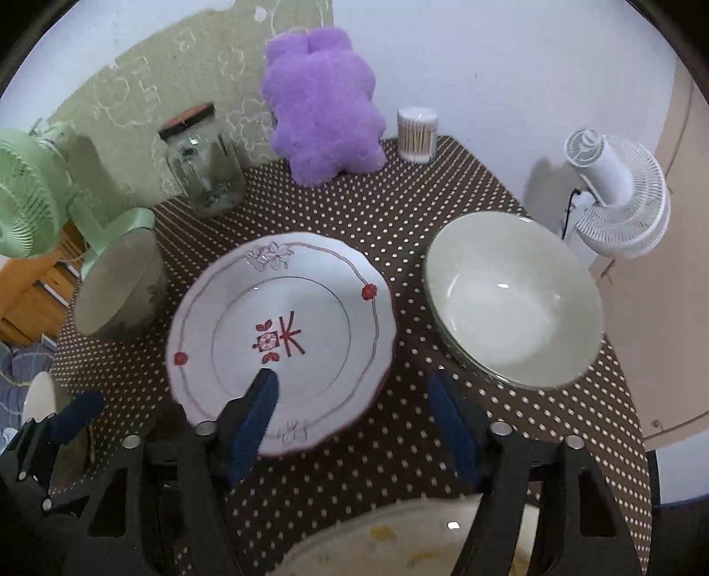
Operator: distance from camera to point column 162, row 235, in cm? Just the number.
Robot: 31.0
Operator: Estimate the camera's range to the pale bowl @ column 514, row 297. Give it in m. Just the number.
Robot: 0.180
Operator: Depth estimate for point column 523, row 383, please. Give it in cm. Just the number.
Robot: 10.6
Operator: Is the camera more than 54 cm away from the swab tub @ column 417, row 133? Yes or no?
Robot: No
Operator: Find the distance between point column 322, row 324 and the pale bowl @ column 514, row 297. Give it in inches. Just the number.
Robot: 5.8
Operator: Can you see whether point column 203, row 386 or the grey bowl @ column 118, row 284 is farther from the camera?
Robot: grey bowl @ column 118, row 284
